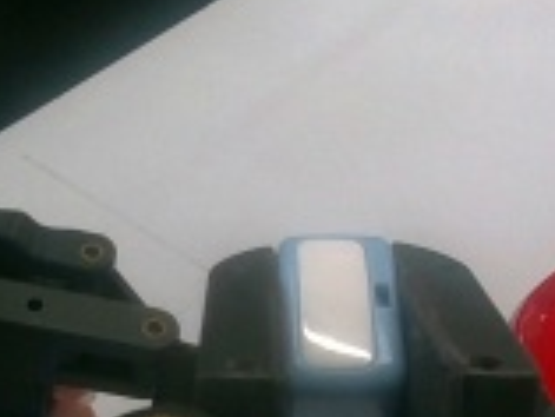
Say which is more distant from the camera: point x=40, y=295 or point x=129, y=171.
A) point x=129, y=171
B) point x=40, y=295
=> A
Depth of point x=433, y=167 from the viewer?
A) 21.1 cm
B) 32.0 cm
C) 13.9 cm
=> B
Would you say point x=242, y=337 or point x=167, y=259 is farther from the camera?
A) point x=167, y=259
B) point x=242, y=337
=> A
